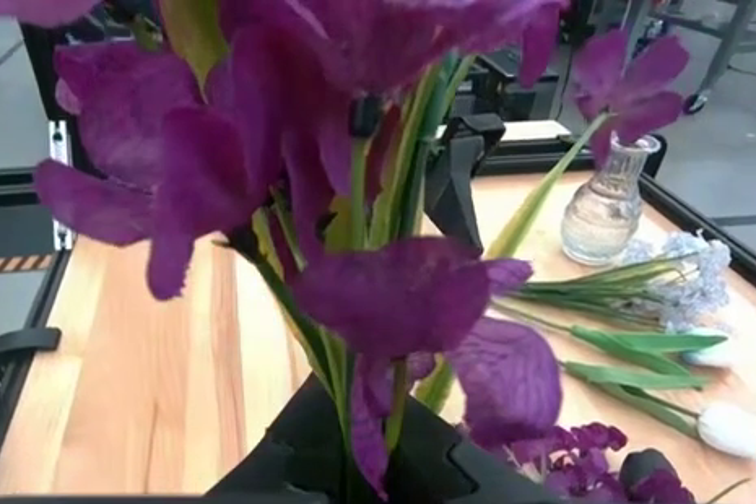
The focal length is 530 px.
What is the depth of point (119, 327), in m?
0.499
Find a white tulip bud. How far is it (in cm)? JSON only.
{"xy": [734, 431], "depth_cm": 37.7}
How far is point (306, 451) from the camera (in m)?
0.068
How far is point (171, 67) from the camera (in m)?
0.075
